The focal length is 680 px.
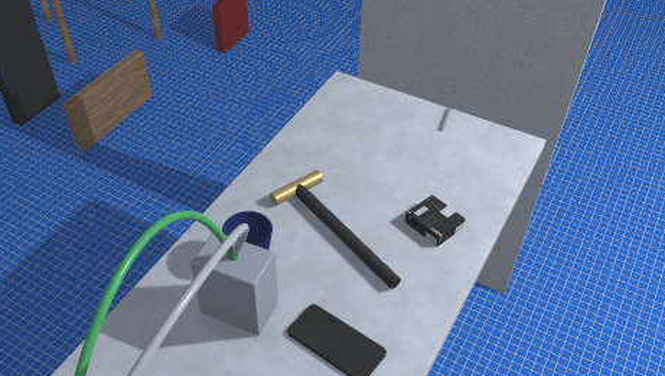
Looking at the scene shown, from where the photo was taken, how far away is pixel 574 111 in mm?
2688

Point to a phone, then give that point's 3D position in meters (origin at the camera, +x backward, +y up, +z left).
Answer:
[336, 343], at (-1.085, -0.249, -0.007)

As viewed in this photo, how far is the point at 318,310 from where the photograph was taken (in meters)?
1.130

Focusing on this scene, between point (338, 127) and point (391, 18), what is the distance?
34.1cm

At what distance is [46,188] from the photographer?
2322 mm

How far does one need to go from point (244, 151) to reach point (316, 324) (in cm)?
144.4

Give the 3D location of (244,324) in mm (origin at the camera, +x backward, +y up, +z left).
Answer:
(-1094, -222, 142)

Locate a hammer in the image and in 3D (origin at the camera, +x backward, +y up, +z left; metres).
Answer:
(335, 225), at (-1.246, -0.069, -0.005)

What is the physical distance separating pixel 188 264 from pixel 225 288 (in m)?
0.185

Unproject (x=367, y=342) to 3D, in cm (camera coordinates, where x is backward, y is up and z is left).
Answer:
(-108.9, -24.7, -5.5)

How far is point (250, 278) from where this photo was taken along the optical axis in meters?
1.012

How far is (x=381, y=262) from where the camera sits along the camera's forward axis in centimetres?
118.5

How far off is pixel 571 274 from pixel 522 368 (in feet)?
1.286

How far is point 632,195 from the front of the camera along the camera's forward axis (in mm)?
2367

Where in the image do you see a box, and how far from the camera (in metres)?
(434, 221), 1.254 metres

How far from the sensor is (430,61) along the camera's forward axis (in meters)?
1.665

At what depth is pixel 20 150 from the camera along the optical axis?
245.5cm
